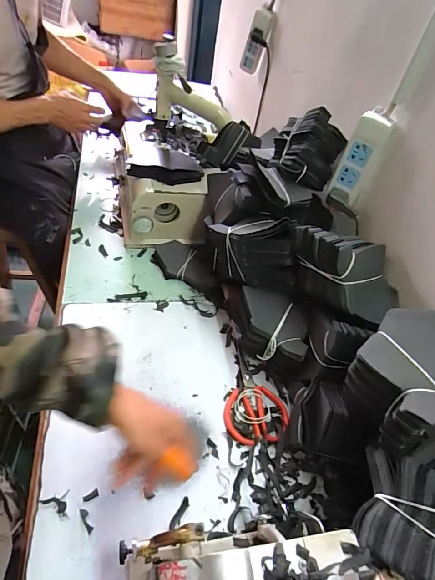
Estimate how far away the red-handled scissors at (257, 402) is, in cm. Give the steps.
Opposite edges: (235, 340), (275, 443)
Actual size across the line of sight ≈ 19.6 cm
Size in pixels = √((275 − 235)² + (443 − 340)²) = 110 px
Focal length ≈ 350 px
Depth = focal length × actual size / size in pixels = 350 × 19.6 / 110 = 62.4 cm
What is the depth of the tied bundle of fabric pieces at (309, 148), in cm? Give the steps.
Opposite edges: (324, 107), (289, 180)
Actual size across the line of sight ≈ 15.7 cm
Size in pixels = √((324 − 289)² + (180 − 107)²) = 81 px
Depth = focal length × actual size / size in pixels = 350 × 15.7 / 81 = 67.8 cm
